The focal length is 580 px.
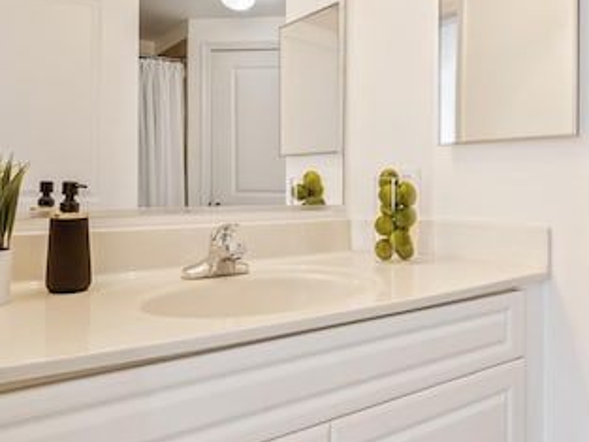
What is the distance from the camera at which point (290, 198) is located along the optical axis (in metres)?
1.66

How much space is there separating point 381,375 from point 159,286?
19.9 inches

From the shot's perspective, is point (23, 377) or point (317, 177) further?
point (317, 177)

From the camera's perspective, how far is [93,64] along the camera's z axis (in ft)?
4.34

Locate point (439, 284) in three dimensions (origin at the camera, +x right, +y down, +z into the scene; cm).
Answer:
(30, 13, 117)

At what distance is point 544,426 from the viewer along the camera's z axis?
1361 millimetres

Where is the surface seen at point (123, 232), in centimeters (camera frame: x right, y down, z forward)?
(-38, 2, 136)

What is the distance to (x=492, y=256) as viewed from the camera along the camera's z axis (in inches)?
57.6

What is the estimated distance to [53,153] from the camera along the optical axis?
50.7 inches

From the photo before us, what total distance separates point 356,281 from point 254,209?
0.41 m

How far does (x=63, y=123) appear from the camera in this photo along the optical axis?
1293 mm

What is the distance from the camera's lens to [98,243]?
1.33 m

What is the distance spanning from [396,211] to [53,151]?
824 millimetres

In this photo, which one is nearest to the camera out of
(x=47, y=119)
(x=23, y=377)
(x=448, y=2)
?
(x=23, y=377)

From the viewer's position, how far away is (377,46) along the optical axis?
171 cm

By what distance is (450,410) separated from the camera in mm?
1126

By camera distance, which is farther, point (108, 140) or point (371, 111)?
point (371, 111)

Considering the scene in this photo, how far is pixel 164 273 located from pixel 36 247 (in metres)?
0.27

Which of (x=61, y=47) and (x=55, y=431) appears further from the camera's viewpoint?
(x=61, y=47)

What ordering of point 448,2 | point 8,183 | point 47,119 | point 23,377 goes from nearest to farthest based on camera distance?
point 23,377 → point 8,183 → point 47,119 → point 448,2

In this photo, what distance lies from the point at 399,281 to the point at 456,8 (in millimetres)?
796

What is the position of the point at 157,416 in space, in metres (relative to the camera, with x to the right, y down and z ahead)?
(-0.17, 0.25, 0.79)

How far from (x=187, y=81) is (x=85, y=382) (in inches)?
35.4
